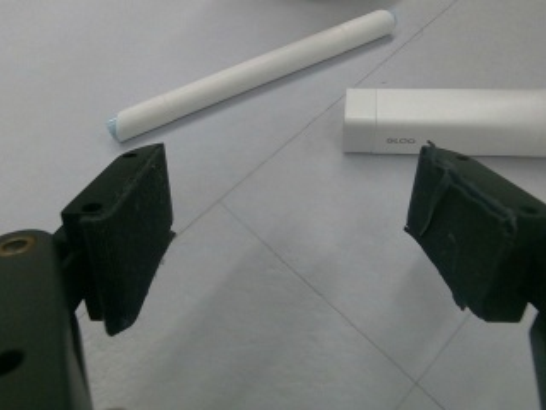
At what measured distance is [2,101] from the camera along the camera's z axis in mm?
196

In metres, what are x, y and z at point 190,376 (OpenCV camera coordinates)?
(-0.026, 0.055, 0.117)

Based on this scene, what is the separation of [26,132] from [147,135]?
0.216 ft

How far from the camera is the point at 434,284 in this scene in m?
0.124

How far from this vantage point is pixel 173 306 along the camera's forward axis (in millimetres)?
129

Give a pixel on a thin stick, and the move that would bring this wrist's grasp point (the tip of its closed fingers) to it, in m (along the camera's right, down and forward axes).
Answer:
[251,72], offset (-0.013, -0.057, 0.064)

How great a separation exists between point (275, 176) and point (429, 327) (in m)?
0.078

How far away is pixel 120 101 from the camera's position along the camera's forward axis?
18.6 centimetres

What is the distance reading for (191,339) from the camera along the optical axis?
0.403 feet

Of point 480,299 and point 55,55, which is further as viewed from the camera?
point 55,55

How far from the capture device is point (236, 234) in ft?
0.462

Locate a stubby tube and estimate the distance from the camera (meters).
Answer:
[482,120], 0.132 meters

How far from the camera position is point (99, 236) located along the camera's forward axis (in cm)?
7.2

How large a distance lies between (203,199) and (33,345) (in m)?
0.101

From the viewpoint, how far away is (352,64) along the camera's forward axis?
0.179 metres

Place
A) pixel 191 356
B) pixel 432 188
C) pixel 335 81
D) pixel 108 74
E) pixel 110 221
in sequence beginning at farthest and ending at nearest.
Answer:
pixel 108 74, pixel 335 81, pixel 191 356, pixel 432 188, pixel 110 221

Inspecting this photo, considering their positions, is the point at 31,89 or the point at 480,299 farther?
the point at 31,89

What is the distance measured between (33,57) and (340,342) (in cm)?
23.0

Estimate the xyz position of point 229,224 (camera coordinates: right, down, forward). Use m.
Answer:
(-0.017, 0.008, 0.143)
